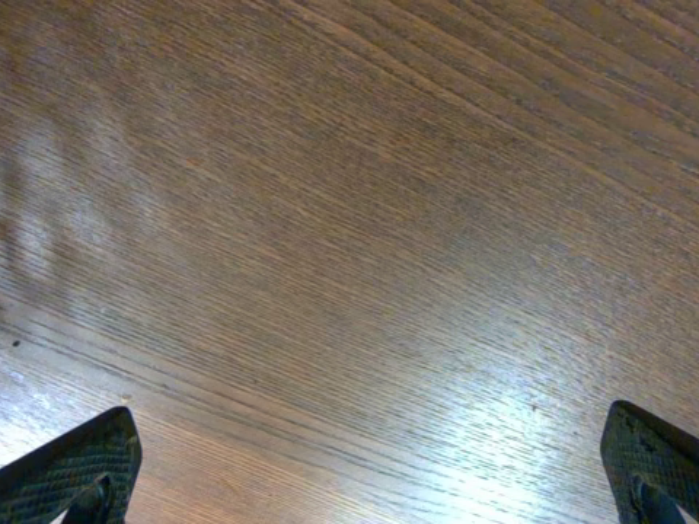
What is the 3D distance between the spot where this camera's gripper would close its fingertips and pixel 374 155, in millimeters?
92

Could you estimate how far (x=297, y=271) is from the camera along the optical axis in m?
0.178

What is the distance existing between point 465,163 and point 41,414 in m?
0.226

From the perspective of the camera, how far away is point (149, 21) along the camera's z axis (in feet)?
0.492

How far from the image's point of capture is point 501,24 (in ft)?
0.440

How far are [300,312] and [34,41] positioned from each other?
127mm

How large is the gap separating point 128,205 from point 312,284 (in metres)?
0.073

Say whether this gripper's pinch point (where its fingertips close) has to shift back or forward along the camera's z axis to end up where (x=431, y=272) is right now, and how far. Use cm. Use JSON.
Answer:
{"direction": "forward", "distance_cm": 7.4}

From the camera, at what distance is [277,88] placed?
0.498 ft

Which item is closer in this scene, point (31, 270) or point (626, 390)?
point (626, 390)

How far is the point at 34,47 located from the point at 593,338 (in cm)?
21.7

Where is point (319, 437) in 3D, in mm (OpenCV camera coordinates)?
(-13, 78, 210)

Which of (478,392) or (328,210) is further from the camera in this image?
(478,392)

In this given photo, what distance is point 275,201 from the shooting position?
0.168 m

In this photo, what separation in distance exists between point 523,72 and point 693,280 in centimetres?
9.3

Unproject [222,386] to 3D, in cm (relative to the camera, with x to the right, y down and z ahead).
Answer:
(-5.5, 5.4, 20.7)

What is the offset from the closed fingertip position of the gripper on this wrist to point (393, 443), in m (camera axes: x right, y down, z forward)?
(0.015, 0.045, 0.110)

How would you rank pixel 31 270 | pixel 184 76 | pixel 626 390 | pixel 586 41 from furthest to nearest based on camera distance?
1. pixel 31 270
2. pixel 626 390
3. pixel 184 76
4. pixel 586 41

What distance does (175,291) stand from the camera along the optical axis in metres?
0.190

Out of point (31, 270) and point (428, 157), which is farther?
point (31, 270)

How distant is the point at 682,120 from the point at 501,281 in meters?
0.074

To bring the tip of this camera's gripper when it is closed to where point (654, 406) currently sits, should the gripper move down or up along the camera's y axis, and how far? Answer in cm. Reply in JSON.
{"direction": "down", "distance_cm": 2.3}

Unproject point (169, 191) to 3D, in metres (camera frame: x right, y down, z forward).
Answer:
(-0.064, -0.025, 0.173)

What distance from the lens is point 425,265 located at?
0.169 m

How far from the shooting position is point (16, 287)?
202 mm

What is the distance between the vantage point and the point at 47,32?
156 millimetres

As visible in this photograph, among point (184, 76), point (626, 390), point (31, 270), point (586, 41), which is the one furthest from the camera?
point (31, 270)
